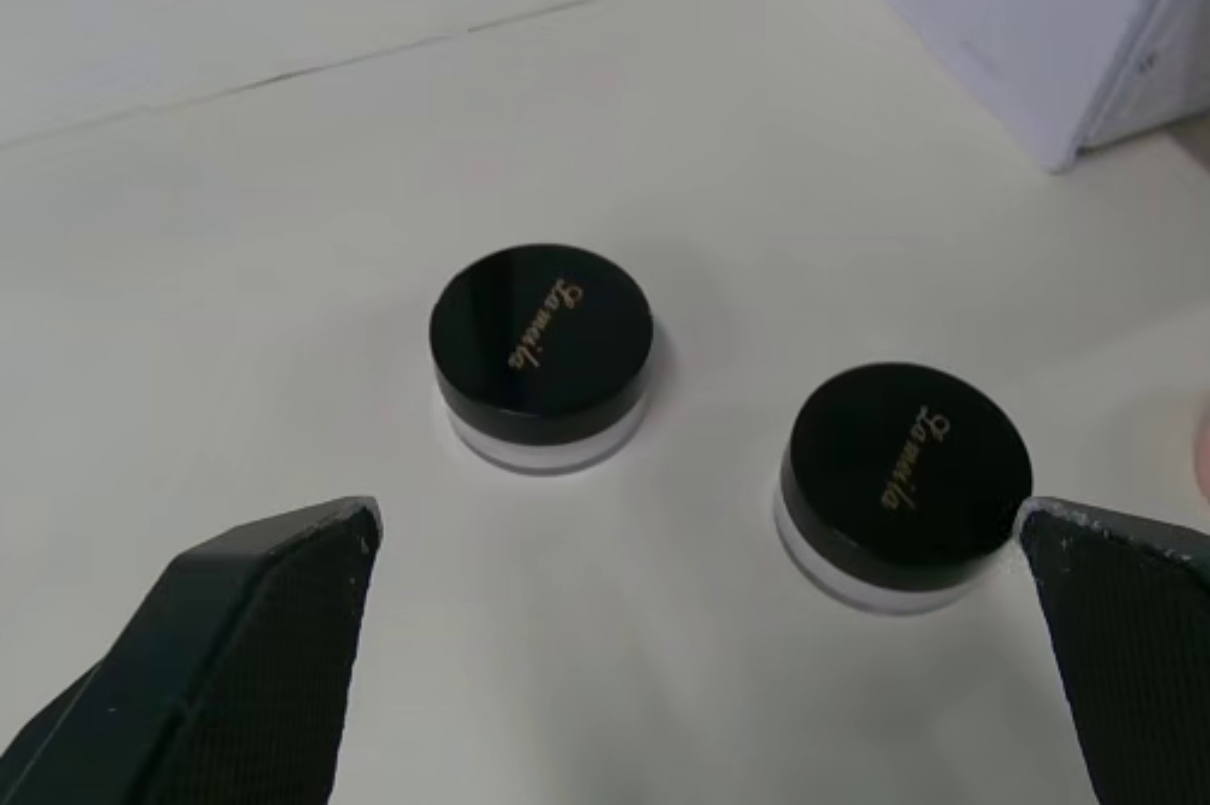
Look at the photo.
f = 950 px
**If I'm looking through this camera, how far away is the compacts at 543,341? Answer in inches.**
8.5

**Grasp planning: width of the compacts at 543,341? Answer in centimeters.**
4.9

